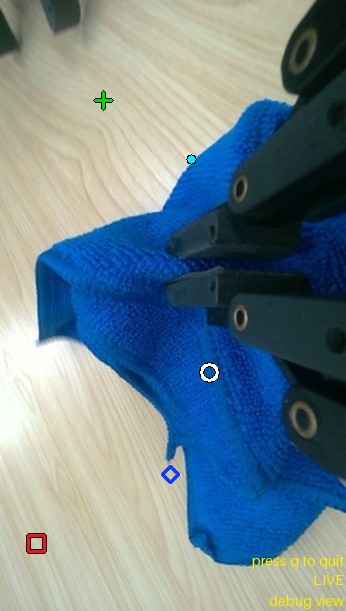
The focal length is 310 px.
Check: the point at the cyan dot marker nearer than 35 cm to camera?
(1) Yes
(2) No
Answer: 1
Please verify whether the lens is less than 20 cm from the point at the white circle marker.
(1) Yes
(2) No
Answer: 1
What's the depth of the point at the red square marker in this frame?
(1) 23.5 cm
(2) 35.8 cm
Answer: 1
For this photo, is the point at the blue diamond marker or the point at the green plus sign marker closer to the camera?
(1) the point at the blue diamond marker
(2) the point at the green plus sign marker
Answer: 1
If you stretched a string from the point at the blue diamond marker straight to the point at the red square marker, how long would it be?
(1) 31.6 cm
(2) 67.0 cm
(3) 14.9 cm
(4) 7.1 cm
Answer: 3
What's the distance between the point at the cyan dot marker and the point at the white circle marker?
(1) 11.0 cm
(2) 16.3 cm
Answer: 1
